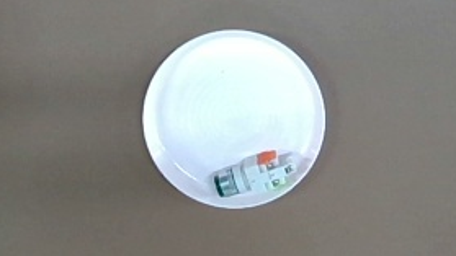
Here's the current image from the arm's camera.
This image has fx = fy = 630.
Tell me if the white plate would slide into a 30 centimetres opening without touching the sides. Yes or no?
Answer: yes
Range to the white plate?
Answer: 65.2 centimetres
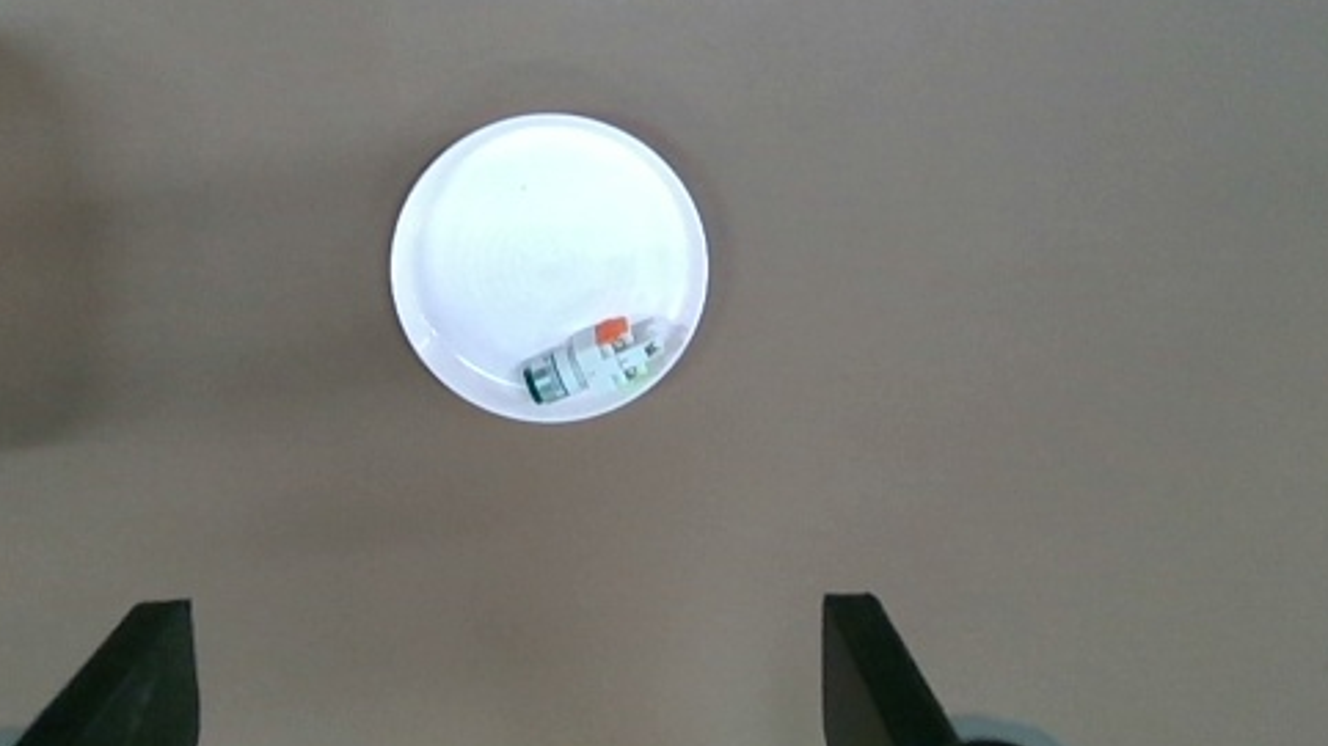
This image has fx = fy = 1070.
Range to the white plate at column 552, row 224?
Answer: 63.0 centimetres
